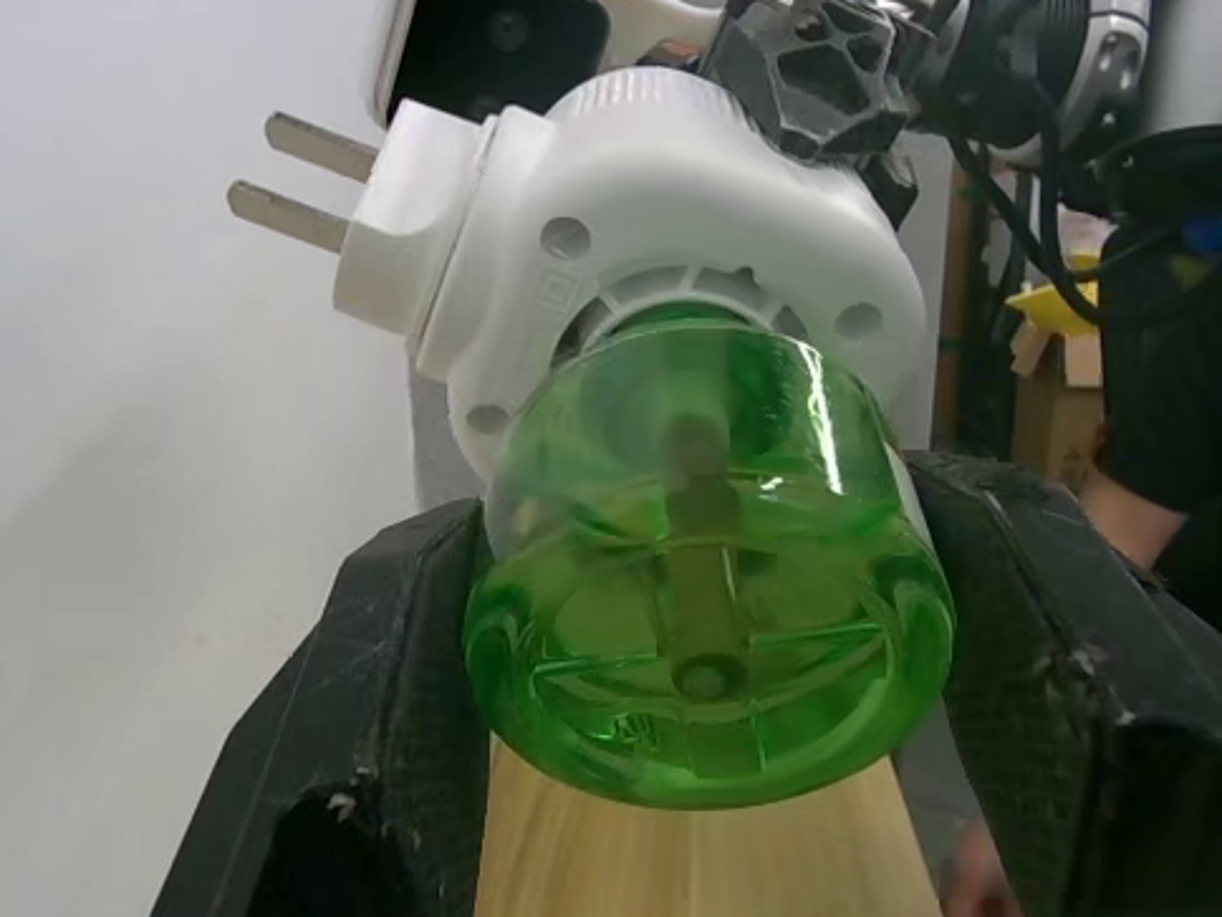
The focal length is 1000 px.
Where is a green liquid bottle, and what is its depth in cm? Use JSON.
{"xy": [708, 625], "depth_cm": 8.4}
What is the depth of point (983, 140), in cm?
31.2
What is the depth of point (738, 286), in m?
0.119
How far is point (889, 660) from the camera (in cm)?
8.3
